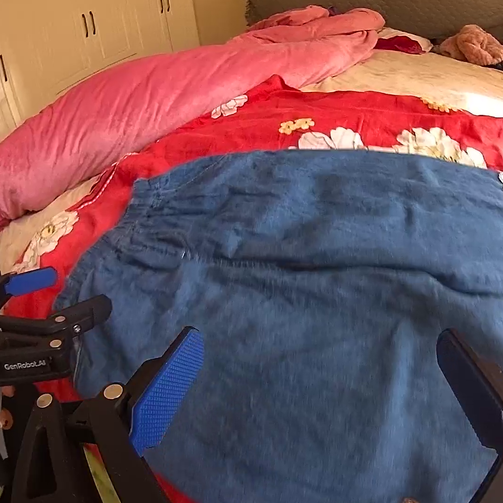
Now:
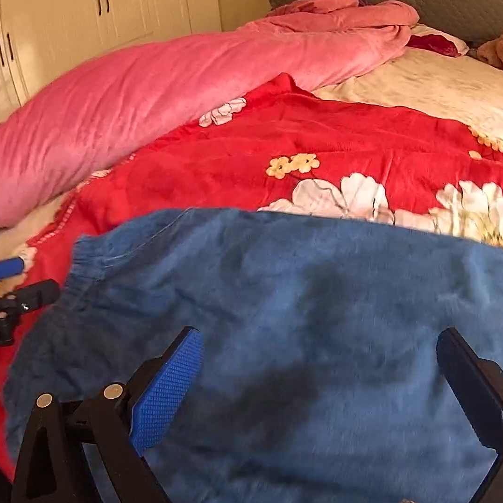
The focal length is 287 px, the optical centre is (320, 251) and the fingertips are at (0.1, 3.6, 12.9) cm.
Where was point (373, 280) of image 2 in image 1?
[358, 175]
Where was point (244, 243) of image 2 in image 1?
[271, 165]
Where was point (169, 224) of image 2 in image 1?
[213, 164]
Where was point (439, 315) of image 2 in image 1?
[403, 187]
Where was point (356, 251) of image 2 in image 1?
[344, 164]
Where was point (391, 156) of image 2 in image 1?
[363, 117]
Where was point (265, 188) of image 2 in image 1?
[279, 141]
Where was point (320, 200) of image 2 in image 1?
[317, 145]
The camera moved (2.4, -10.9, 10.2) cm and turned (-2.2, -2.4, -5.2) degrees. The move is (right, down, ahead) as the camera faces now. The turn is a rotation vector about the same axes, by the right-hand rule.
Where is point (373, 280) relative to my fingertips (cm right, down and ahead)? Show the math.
Match in image 1: (358, 175)
Lens distortion: small
Corrected for the turn = (358, 175) rotated by (2.2, 2.4, 5.2) degrees = (378, 167)
Shift in y = 167 − 280 = -113 px
Pixels from centre = 167 − 251 = -84 px
Depth = (focal length × move down − pixels from centre × move ahead) / shift = (287 × (-10.9) − (-84) × 10.2) / (-113) = (-3128.3 − (-856.8)) / (-113) = -2271.5 / (-113) = 20.1 cm
Right of the camera = (x − centre x) × depth / focal length = (373 − 320) × 20.1 / 287 = 3.7 cm
Down from the camera = (y − centre y) × depth / focal length = (280 − 251) × 20.1 / 287 = 2.0 cm
Offset = (right, down, depth) − fingertips = (3.7, 2.0, 20.1) − (0.1, 3.6, 12.9) = (3.6, -1.6, 7.2) cm
Between the fingers? no
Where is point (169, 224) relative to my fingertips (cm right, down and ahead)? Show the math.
Match in image 1: (213, 164)
Lens distortion: too large to triangulate
Estimated depth ≈ 22.4 cm
Right of the camera ≈ -13.1 cm
Down from the camera ≈ -2.3 cm
Offset = (right, down, depth) − fingertips = (-13.1, -2.3, 22.4) − (0.1, 3.6, 12.9) = (-13.2, -5.9, 9.5) cm
Between the fingers? no
